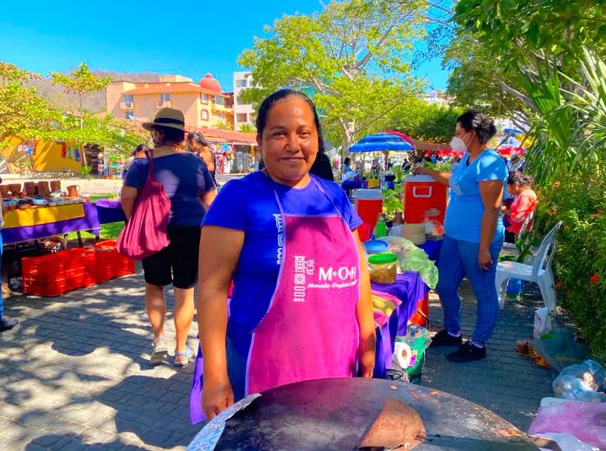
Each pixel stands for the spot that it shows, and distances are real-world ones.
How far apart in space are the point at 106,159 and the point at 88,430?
35.4 meters

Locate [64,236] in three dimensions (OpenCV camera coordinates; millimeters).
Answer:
(-4099, 186, 7676)

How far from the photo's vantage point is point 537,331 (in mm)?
4039

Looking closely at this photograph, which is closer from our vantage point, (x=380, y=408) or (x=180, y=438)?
(x=380, y=408)

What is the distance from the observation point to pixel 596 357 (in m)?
3.05

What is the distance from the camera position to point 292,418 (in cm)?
108

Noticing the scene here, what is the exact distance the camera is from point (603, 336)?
3088 mm

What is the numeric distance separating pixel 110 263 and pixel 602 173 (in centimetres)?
599

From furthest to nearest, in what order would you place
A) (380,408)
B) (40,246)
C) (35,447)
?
(40,246) > (35,447) > (380,408)

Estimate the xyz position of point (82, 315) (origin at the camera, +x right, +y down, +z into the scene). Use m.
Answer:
(-2.47, 1.00, 5.01)

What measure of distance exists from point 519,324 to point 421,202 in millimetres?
1788

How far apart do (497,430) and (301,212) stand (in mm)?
828

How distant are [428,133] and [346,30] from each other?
9419 millimetres

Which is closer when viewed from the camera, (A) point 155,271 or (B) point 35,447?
(B) point 35,447

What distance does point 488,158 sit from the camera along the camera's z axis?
340 centimetres

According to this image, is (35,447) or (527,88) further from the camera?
(527,88)

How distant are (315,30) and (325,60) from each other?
1.78 m

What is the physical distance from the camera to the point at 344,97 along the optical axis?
23.8 m

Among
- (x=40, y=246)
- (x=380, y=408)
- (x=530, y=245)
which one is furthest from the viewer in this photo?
(x=40, y=246)

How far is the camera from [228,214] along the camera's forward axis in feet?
4.64

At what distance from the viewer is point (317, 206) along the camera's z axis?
154 cm

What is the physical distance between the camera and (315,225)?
4.89ft

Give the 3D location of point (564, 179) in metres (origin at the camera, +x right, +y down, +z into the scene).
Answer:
(3.04, -0.54, 5.20)
